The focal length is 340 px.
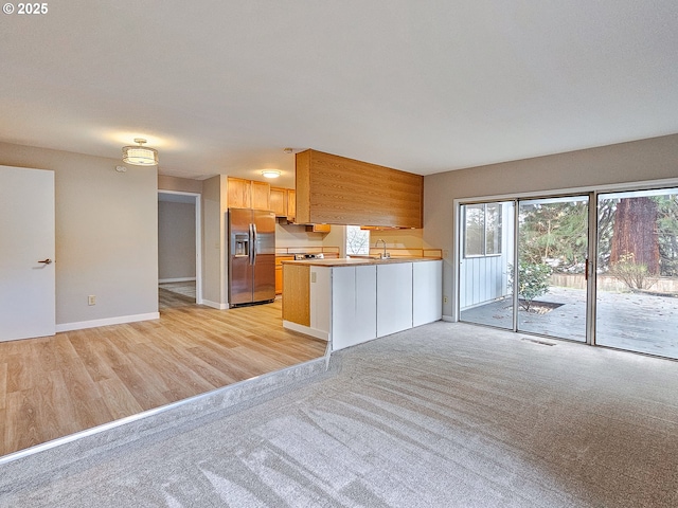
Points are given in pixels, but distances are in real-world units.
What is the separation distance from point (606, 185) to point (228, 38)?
14.4 feet

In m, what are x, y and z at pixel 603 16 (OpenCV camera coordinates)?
(1.38, -1.24, 1.77)

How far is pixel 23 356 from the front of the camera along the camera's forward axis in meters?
3.45

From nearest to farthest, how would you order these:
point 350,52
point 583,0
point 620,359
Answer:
1. point 583,0
2. point 350,52
3. point 620,359

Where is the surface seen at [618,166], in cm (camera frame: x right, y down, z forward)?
(328, -103, 400)

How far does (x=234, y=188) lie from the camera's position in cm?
622

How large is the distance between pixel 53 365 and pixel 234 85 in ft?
10.1

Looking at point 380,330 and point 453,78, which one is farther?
point 380,330

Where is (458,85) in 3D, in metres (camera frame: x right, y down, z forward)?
(0.89, -1.26, 2.54)

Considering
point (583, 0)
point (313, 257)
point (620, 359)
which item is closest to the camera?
point (583, 0)

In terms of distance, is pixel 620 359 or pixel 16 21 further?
pixel 620 359

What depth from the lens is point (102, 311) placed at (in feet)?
15.6

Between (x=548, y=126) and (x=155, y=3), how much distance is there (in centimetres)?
348

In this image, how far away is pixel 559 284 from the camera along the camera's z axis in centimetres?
470

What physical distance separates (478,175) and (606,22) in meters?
3.47

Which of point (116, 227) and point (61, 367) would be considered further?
point (116, 227)

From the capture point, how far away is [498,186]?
4992 millimetres

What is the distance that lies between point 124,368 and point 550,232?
17.5 ft

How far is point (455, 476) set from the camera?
1879 millimetres

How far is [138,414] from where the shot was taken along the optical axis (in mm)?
2357

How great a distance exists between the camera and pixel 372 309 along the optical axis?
4492mm

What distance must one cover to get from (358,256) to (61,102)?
5.21 metres

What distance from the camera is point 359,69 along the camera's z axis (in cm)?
231
